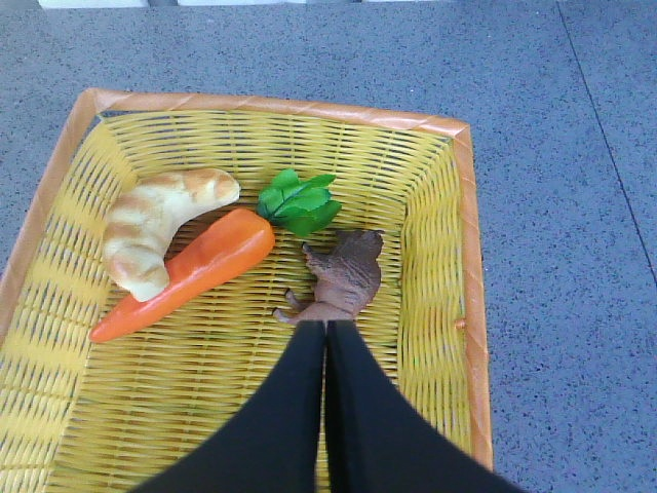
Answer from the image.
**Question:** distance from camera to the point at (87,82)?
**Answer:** 450 mm

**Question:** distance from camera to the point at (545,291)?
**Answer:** 394 mm

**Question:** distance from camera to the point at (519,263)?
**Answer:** 402 mm

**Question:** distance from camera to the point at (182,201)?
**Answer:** 359 mm

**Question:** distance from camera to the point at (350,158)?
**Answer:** 394 mm

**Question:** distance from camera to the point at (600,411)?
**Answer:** 359 mm

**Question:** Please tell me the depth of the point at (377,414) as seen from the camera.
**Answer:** 73 mm

